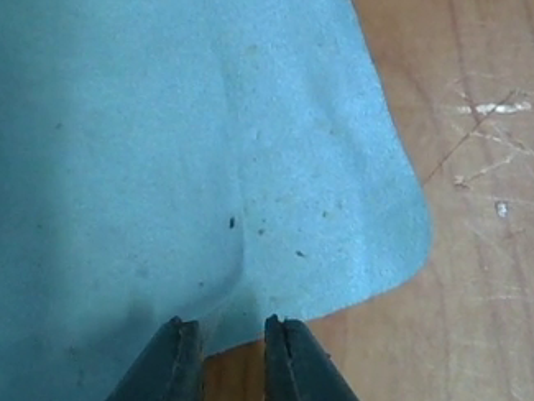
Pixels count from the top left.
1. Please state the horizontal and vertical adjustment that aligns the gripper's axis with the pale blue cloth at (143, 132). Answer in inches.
left 0.6 in and up 1.0 in
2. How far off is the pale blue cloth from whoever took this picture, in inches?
4.2 in
